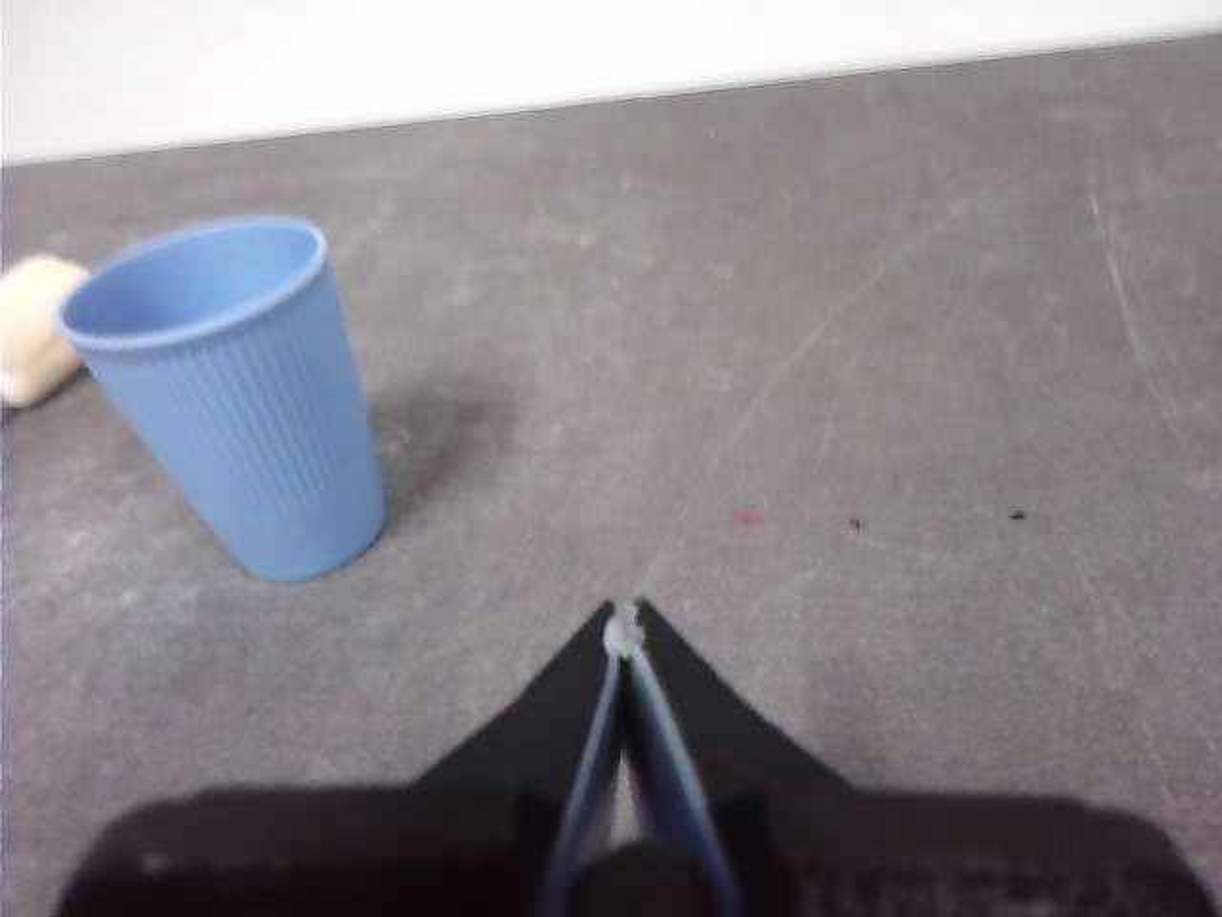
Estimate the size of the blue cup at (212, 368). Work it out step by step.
True span ≈ 12.4 cm
Endpoints: (179, 231), (264, 578)
Span in pixels = √((264 − 179)² + (578 − 231)²) = 357 px
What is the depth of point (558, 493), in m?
0.330
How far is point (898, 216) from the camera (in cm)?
47.1
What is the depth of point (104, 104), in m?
0.750
